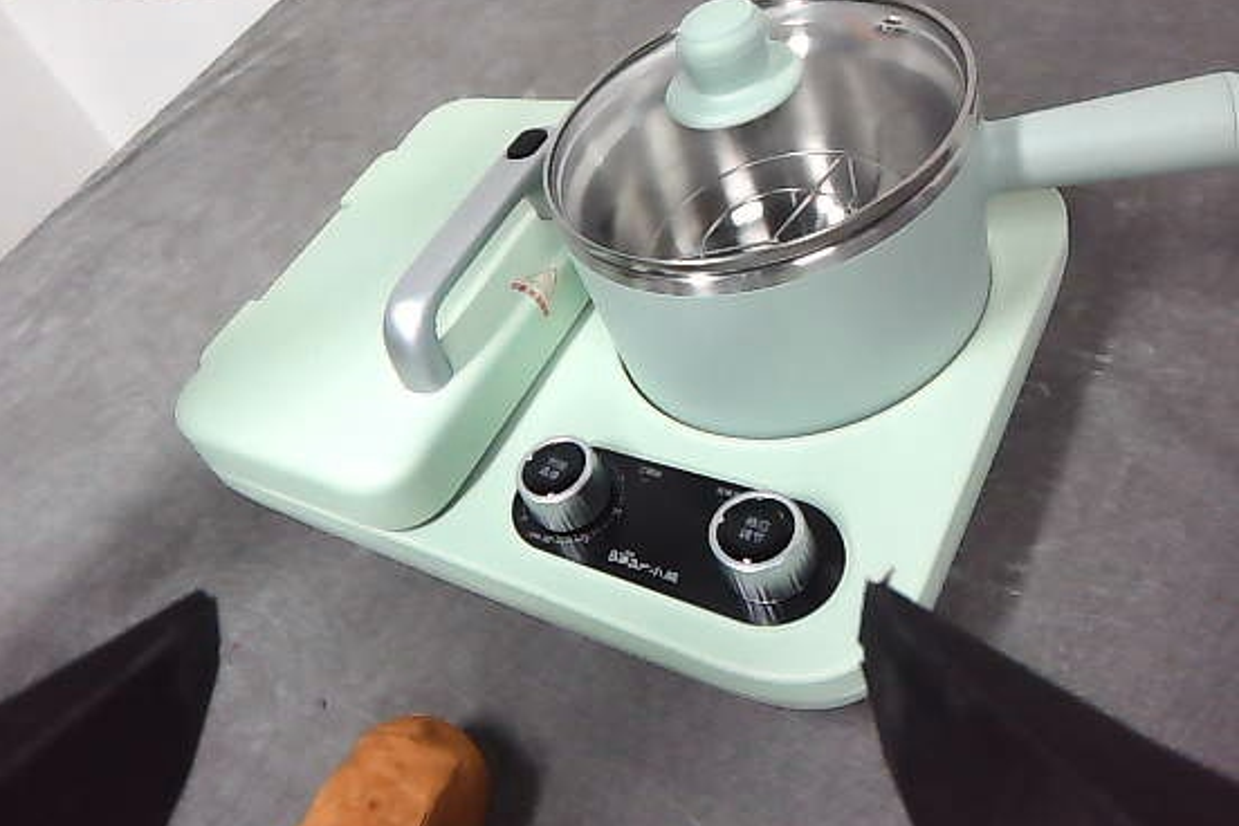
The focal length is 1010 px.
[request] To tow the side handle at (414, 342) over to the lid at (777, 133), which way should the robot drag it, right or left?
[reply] right
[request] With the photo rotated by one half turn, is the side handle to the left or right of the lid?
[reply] right
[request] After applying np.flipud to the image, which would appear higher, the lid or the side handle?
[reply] the side handle
